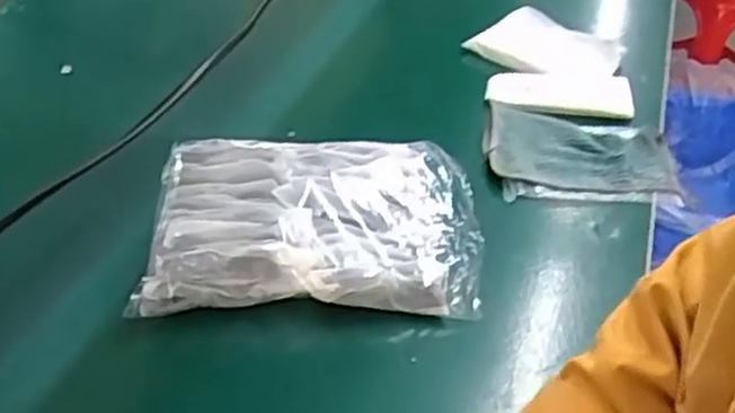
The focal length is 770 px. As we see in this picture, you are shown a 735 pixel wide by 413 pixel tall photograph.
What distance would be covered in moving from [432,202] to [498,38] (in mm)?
426

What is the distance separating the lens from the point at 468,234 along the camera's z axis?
73.2cm

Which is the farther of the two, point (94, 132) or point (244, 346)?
point (94, 132)

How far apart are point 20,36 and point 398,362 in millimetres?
716

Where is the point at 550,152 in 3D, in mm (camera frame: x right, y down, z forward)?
(220, -64, 920)

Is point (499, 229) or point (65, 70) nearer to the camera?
point (499, 229)

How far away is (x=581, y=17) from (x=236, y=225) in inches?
60.65

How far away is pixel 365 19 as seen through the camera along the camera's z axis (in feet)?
4.619

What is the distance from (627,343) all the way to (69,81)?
0.861m

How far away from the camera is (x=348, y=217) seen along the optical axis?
2.454ft

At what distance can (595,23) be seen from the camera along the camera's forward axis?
6.672 feet

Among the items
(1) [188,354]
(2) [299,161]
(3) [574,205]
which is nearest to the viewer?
(1) [188,354]

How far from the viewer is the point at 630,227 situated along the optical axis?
0.832 meters

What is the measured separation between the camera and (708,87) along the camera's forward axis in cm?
196.1

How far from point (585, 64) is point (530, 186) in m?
0.334

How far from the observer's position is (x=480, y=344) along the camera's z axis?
2.418ft

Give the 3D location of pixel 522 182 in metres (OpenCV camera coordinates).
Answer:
(0.176, -0.027, 0.868)

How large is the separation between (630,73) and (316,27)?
52.8cm

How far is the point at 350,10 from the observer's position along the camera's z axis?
1338 mm

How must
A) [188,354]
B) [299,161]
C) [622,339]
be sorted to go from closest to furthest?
[622,339] < [188,354] < [299,161]

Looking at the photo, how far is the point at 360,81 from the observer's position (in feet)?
5.139

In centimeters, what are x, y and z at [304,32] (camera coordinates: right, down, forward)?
(-10.5, -29.3, 128.8)

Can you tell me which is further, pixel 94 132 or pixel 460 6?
pixel 460 6
